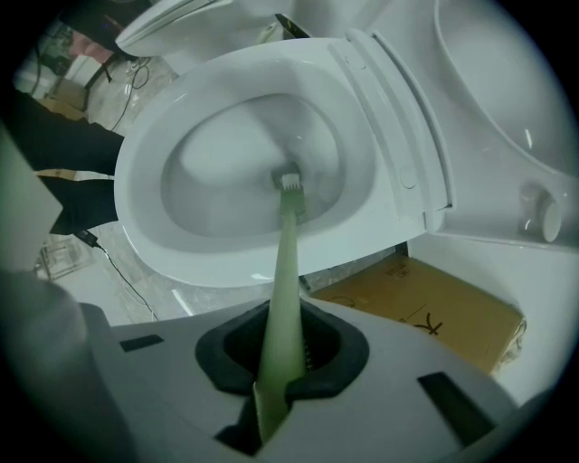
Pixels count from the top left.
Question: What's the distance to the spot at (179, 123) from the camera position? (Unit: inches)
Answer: The camera is separated from the spot at (179, 123) by 5.7 inches.

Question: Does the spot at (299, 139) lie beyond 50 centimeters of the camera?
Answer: No.

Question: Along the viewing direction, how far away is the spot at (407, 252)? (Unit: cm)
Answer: The spot at (407, 252) is at a depth of 51.2 centimeters.

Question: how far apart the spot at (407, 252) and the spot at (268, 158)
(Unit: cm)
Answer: As the crow flies, the spot at (407, 252) to the spot at (268, 158) is 70.2 centimeters.

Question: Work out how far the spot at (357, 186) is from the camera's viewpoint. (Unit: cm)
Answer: Seen from the camera, the spot at (357, 186) lies at a depth of 17.0 centimeters.

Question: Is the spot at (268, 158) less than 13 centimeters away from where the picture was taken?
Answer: No.

